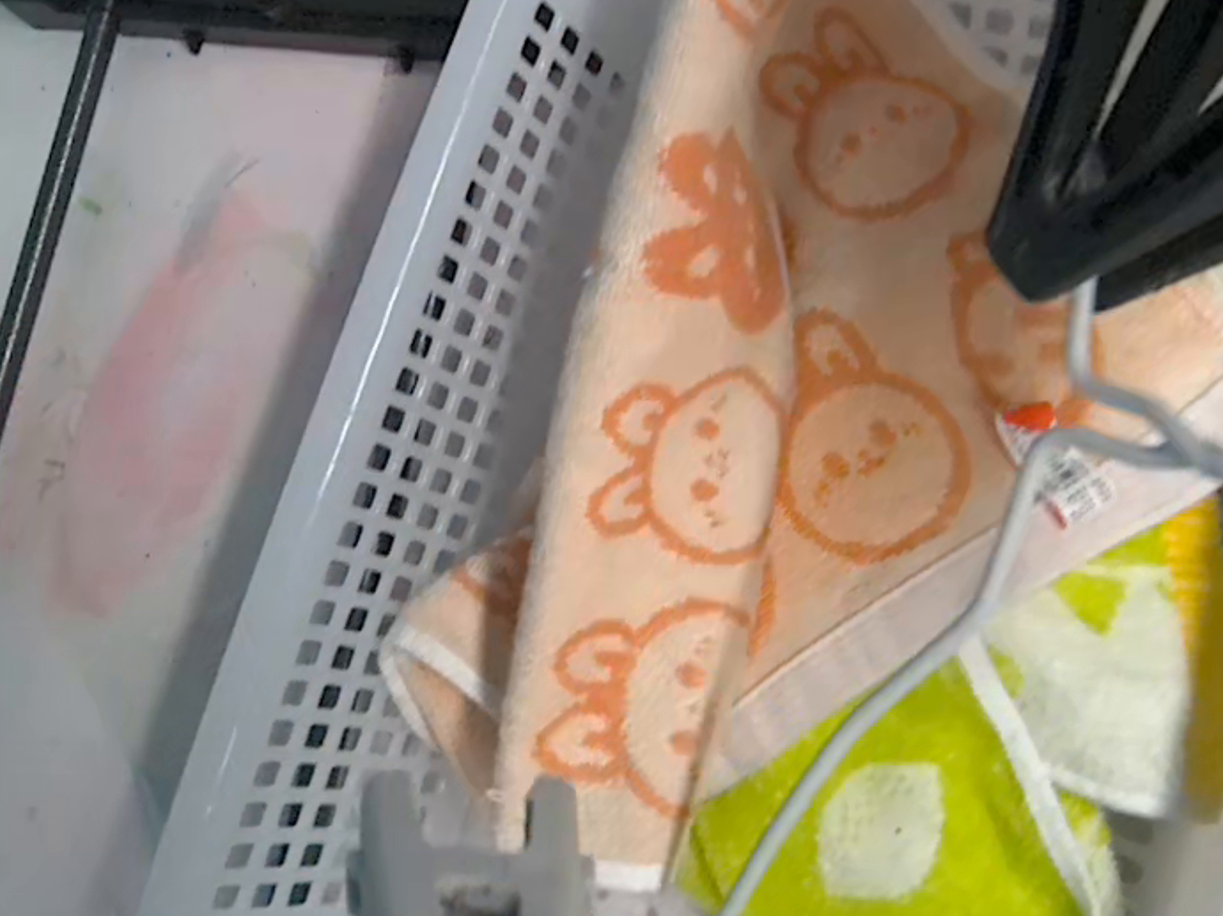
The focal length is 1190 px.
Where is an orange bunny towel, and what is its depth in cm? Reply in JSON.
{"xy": [796, 360], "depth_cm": 32.2}
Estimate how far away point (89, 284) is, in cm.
49.0
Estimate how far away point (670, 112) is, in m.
0.311
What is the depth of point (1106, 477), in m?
0.304
